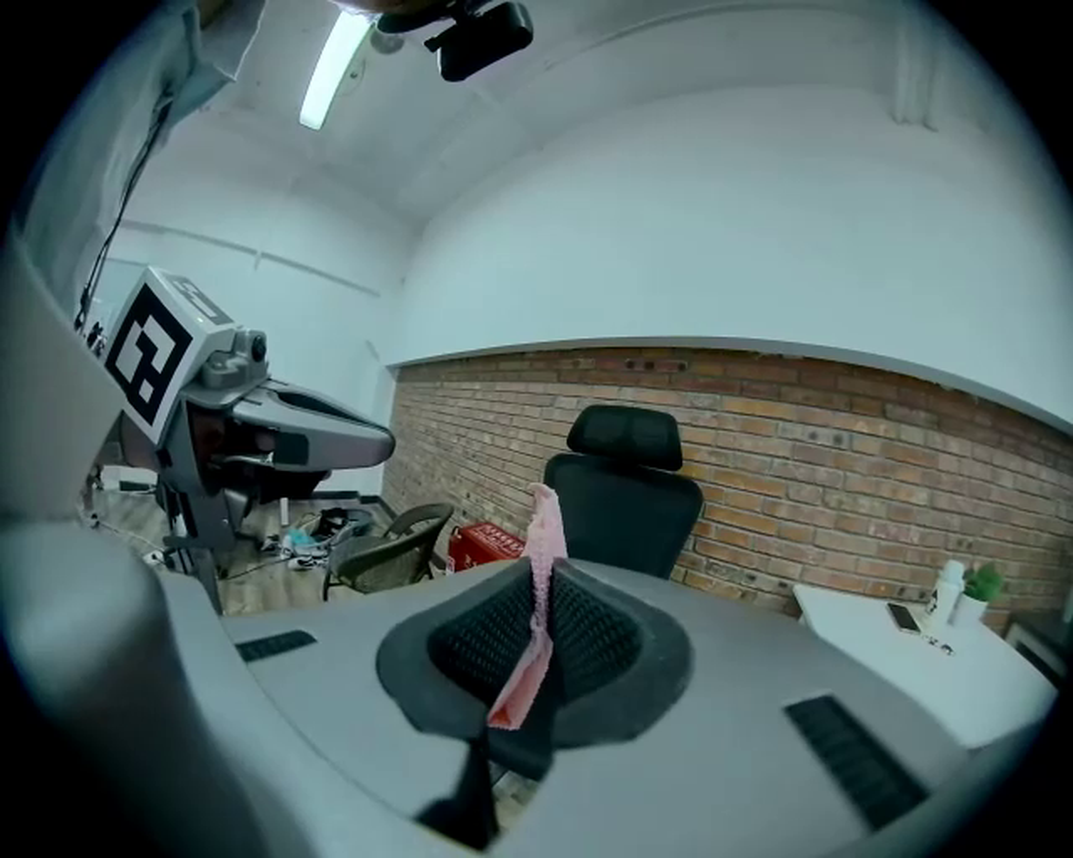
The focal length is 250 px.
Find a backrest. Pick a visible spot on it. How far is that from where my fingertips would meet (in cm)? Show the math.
Where the fingertips would meet: at (525, 547), depth: about 10.7 cm
Backrest: at (631, 513), depth: about 79.7 cm
Forward = object depth - fingertip depth = 79.7 - 10.7 = 69.0 cm
Right of the fingertips: about 30.6 cm
Down from the fingertips: about 23.3 cm
Distance = sqrt(forward^2 + right^2 + down^2) = sqrt(69.0^2 + 30.6^2 + 23.3^2) = 79.0 cm
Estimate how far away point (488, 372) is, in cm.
152.3
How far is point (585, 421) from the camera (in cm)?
85.1
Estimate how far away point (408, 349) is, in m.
1.98
